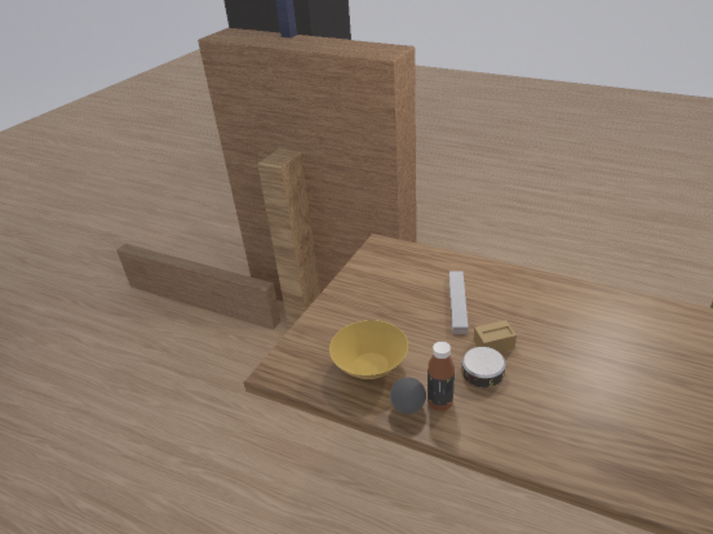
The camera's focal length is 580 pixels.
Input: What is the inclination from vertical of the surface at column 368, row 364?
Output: about 90°
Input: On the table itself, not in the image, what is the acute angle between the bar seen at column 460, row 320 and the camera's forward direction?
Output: about 8°
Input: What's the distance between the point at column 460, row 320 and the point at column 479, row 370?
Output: about 16.8 cm
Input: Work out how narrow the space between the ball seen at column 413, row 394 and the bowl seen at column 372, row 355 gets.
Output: about 2.4 cm
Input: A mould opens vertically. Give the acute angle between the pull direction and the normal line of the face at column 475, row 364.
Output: about 1°
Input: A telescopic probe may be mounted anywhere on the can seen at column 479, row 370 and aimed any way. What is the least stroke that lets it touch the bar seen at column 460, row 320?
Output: about 7.5 cm
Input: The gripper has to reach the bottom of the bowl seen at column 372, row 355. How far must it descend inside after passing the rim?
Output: about 5.3 cm
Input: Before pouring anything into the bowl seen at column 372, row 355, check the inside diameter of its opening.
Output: about 15.2 cm
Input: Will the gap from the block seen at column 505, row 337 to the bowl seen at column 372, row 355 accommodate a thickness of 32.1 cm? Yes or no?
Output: no
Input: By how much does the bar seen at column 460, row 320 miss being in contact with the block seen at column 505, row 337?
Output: about 2.4 cm
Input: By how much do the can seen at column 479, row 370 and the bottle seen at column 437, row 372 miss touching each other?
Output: about 4.6 cm
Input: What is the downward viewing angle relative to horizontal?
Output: about 36°
